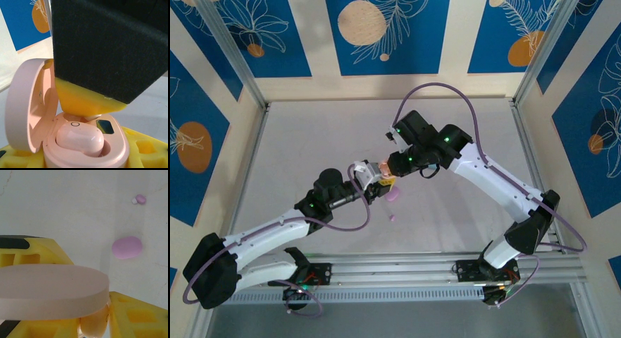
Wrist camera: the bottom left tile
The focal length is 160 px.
[request] The lid near (40, 290) - right of the hand or not?
A. No
B. Yes
[reply] A.
[request] Distance the end effector must still advance to draw even with the purple earbud near (140, 199)?
A. 54.4 centimeters
B. 25.4 centimeters
C. 11.8 centimeters
[reply] B.
[request] How far forward is the purple case near (127, 247), measured from the fingertips along where the gripper points?
A. 11.7 centimeters
B. 60.7 centimeters
C. 20.3 centimeters
D. 35.1 centimeters
[reply] C.
[request] In the wrist cam view, is the lid near (40, 290) up or down from where the gripper points, and by how much?
A. up by 3.0 centimeters
B. down by 3.0 centimeters
[reply] A.
